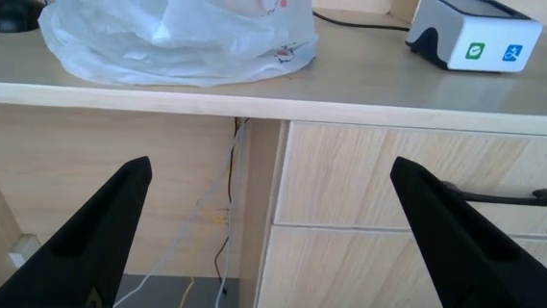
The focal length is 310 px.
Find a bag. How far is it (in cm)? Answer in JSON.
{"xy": [196, 42], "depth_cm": 24.6}
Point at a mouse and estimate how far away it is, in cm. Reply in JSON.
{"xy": [12, 14], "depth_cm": 36.7}
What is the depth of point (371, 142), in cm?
30.0
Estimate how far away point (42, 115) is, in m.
0.810
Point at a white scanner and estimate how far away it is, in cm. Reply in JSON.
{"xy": [472, 35], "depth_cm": 32.2}
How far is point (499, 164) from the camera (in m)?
0.305
